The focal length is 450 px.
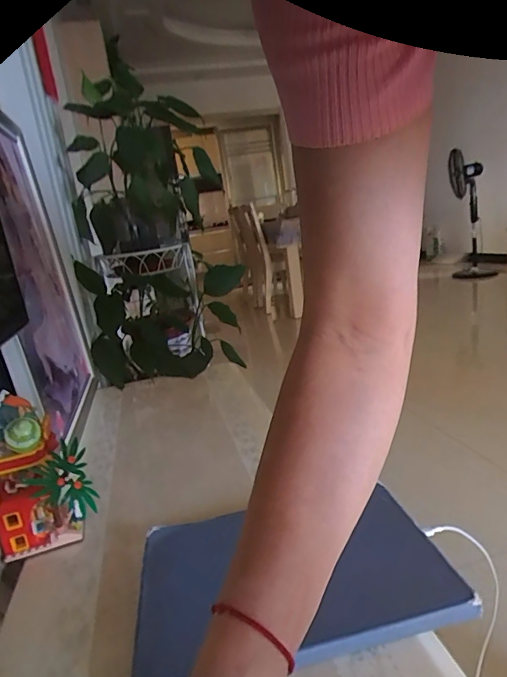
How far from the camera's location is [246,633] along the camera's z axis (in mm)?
201

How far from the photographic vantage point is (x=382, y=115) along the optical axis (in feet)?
0.803

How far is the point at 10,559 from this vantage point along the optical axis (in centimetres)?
48.5

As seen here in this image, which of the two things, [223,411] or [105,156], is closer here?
[223,411]

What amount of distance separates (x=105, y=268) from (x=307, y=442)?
1147 mm

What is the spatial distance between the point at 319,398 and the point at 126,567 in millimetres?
314

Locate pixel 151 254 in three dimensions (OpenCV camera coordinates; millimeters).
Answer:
(-263, -217, 1154)

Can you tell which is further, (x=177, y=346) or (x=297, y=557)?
(x=177, y=346)

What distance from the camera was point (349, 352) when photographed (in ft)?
0.951

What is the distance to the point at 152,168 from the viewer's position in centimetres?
125.1

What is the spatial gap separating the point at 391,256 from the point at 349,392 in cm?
8.8

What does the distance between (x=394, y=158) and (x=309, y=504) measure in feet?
0.654

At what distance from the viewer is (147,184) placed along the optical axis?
1239mm

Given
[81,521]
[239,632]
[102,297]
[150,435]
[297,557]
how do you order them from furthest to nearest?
[102,297], [150,435], [81,521], [297,557], [239,632]

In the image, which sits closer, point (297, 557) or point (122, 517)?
point (297, 557)

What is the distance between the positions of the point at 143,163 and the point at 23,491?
0.975 meters

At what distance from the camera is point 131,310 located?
136.0 centimetres

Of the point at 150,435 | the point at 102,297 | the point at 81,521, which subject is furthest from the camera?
the point at 102,297

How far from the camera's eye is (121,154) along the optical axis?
117.7cm

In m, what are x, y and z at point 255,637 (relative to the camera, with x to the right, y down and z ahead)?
(0.001, 0.134, 0.201)

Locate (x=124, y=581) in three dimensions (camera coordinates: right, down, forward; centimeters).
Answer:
(-12.7, 23.9, 43.7)

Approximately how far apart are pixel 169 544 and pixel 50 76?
3.955 ft

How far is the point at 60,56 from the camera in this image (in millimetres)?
1146
